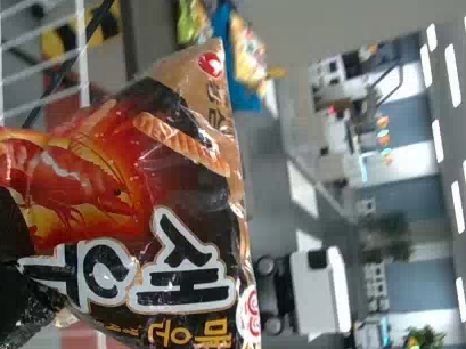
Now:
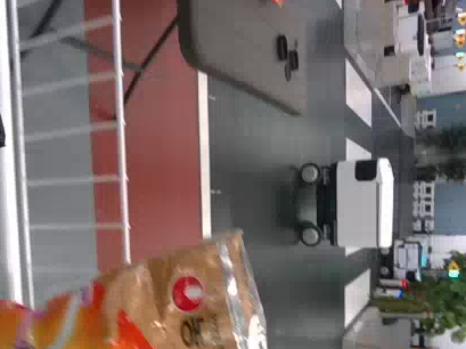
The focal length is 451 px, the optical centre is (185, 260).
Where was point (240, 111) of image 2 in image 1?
hidden
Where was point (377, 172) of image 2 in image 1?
[327, 261]
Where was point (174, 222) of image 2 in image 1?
hidden
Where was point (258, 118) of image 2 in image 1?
hidden
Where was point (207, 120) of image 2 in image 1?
hidden
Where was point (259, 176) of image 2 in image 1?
hidden
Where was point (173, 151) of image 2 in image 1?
hidden
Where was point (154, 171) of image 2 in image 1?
hidden
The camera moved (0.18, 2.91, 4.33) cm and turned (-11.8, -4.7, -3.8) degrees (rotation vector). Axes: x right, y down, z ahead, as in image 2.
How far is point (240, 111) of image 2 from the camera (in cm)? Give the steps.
In image 1: hidden, so can't triangulate
Estimated depth ~ 290.3 cm
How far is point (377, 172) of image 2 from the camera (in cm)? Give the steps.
In image 1: (327, 261)
Lens distortion: small
Without the rotation = (327, 261) rotated by (11.8, 4.7, 3.8) degrees = (375, 177)
Shift in y = 177 - 172 = 5 px, too small to triangulate
Estimated depth ~ 356.9 cm
